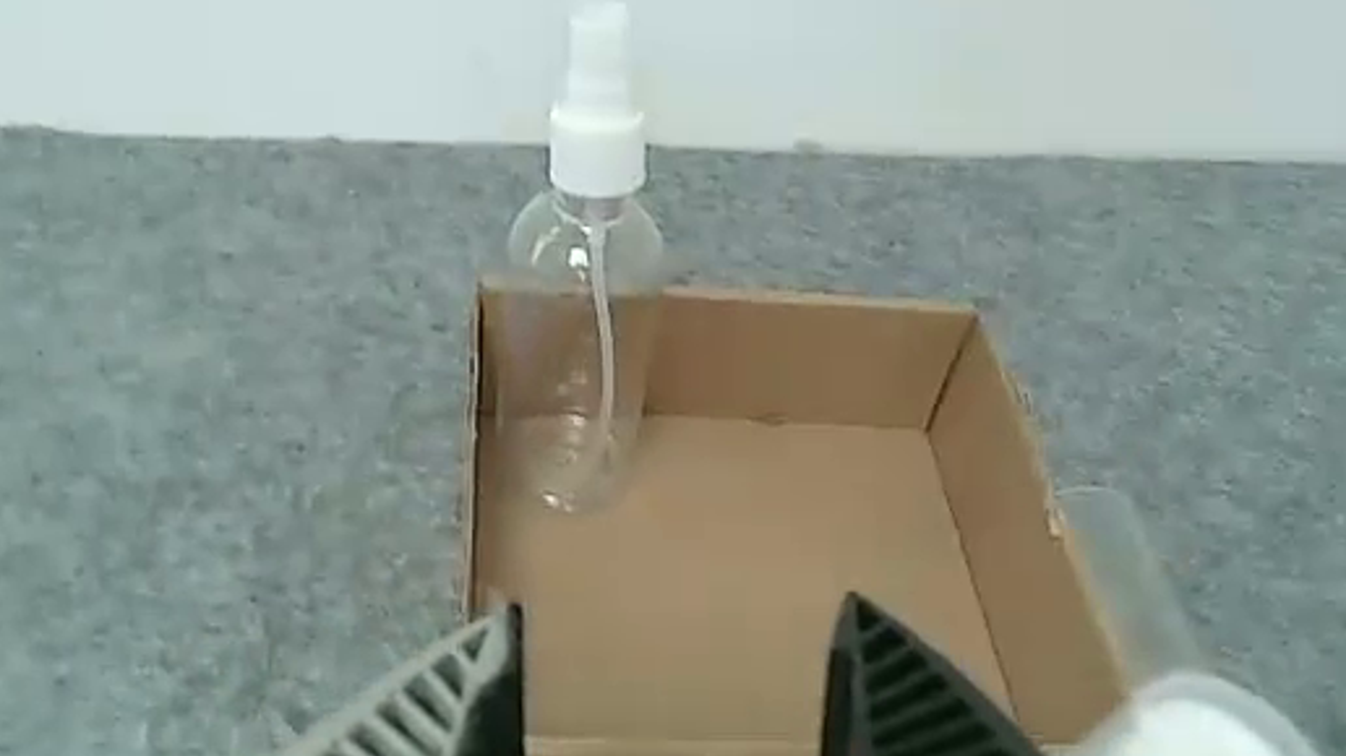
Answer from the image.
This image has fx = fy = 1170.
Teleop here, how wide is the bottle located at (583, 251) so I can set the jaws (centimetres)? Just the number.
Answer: 3.9
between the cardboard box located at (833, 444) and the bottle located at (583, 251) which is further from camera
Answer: cardboard box
